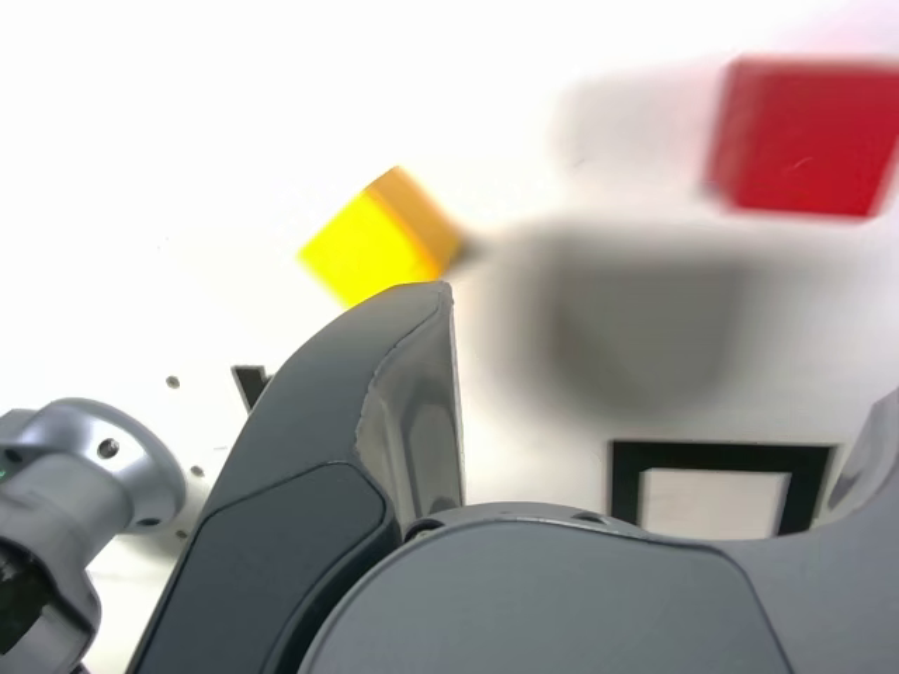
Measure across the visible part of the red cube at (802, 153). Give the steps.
True size ≈ 4.1 cm
Edge pixels: (799, 214), (807, 59)
Apparent size = sqrt((807 - 799)^2 + (214 - 59)^2) = 155 px
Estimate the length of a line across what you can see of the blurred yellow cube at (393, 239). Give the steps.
True size ≈ 5.5 cm
Edge pixels: (334, 295), (433, 203)
Apparent size = sqrt((433 - 334)^2 + (295 - 203)^2) = 135 px
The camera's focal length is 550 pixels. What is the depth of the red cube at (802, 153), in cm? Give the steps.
Depth = focal length * true size / apparent size = 550 * 4.1 / 155 = 14.5 cm
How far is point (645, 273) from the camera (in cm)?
21.8
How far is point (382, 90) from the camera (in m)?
0.205
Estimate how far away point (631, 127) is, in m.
0.193
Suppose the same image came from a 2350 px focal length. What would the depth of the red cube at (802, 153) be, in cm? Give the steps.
Depth = focal length * true size / apparent size = 2350 * 4.1 / 155 = 62.2 cm
